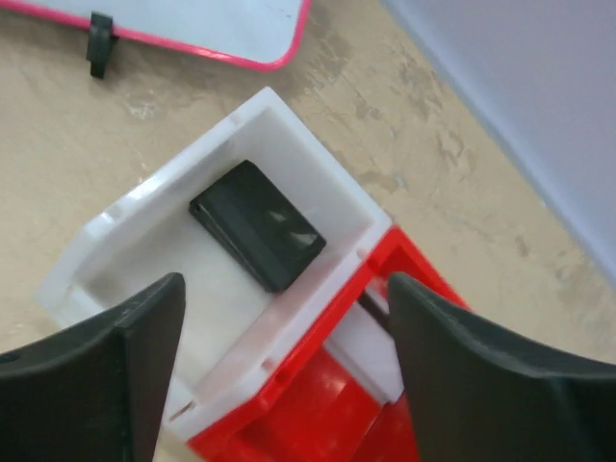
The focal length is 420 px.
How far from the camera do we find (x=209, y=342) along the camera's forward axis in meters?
0.28

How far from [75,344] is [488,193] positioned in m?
0.43

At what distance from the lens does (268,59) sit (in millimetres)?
311

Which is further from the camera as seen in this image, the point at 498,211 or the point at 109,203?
the point at 498,211

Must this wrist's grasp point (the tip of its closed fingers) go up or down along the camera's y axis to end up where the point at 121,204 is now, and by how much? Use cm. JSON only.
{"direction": "up", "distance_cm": 3.1}

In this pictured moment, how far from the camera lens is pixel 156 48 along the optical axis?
1.058 feet

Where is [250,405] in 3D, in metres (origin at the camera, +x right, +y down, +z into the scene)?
(-0.030, 0.090, 0.212)

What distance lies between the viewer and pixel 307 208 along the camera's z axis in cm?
31.0

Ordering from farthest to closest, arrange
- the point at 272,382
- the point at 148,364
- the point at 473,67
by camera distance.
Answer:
the point at 473,67, the point at 272,382, the point at 148,364

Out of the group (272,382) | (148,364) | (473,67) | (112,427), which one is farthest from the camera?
(473,67)

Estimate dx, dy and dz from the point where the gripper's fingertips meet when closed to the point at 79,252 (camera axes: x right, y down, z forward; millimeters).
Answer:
(-106, -7, 53)

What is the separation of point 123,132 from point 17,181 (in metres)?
0.08

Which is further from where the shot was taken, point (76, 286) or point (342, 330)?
point (342, 330)

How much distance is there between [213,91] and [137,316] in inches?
10.69

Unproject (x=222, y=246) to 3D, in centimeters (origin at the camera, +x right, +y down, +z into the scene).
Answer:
(-6.2, 1.2, 30.2)

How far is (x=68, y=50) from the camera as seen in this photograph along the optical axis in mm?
294

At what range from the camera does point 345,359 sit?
0.31 m

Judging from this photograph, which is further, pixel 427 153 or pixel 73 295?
pixel 427 153

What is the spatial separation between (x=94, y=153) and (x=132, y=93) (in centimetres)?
5.6

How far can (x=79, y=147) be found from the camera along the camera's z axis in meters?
0.28

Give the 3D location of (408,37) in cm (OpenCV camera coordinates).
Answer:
(10.6, -20.5, 44.8)

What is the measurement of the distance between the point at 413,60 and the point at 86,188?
343mm

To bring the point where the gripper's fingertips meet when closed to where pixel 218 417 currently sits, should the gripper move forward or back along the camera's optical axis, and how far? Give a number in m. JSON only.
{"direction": "forward", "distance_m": 0.071}

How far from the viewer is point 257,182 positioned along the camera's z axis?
31.3cm

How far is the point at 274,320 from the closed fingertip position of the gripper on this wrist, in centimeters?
11.8

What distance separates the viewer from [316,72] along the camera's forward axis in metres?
0.38

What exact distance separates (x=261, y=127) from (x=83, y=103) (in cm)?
13.1
